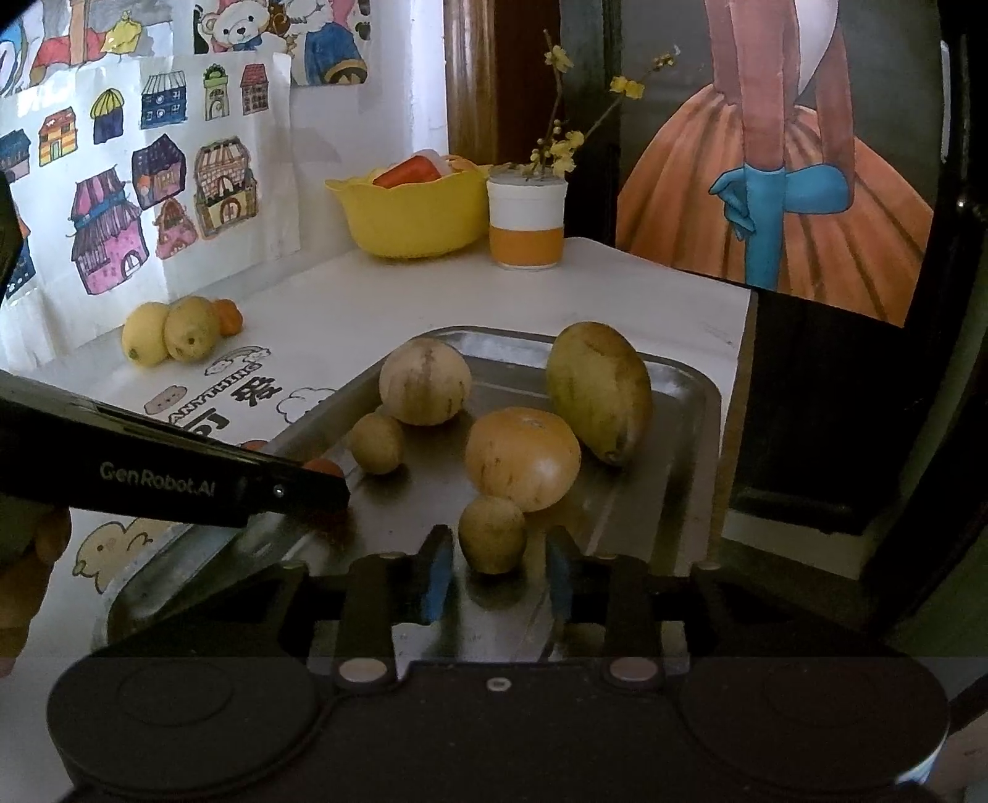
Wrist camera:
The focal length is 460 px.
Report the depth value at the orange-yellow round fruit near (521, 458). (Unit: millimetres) 172
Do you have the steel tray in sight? yes
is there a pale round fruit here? yes
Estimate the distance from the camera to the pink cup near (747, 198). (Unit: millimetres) pink cup not found
